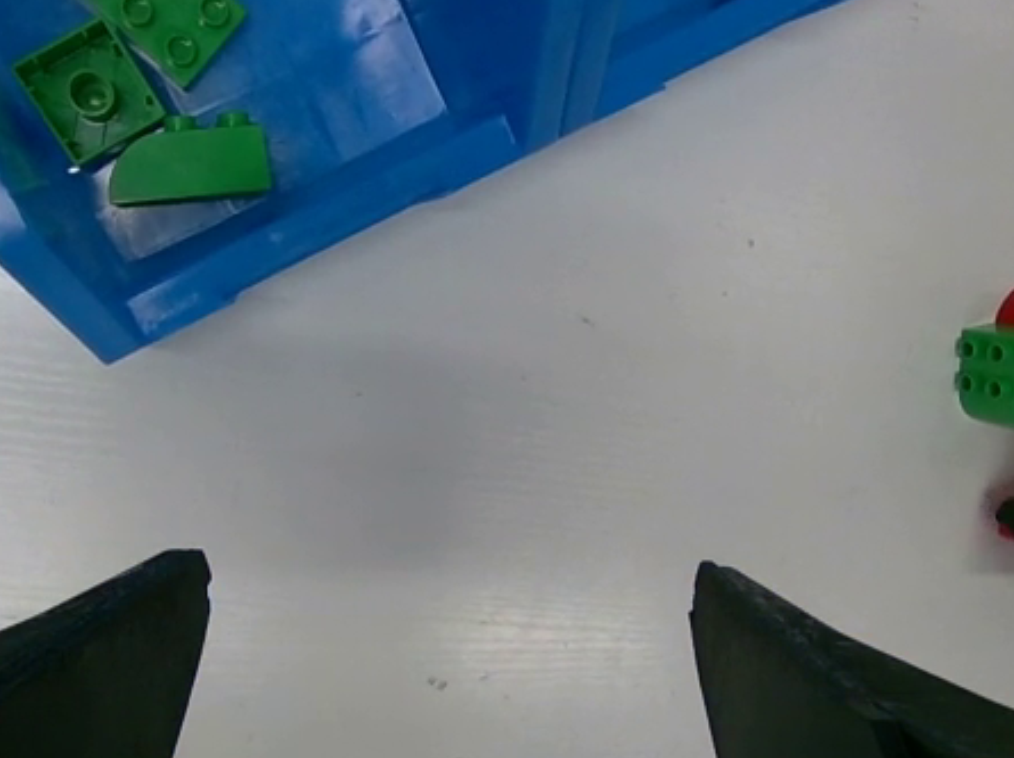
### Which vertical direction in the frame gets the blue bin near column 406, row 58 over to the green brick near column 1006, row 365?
down

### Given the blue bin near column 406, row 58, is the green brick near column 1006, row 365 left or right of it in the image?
right

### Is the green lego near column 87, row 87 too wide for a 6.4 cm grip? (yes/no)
no

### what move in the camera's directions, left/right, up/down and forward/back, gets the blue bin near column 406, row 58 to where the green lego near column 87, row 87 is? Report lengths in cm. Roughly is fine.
9 left, 3 down, 4 back

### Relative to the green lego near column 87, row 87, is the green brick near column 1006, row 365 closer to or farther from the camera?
farther

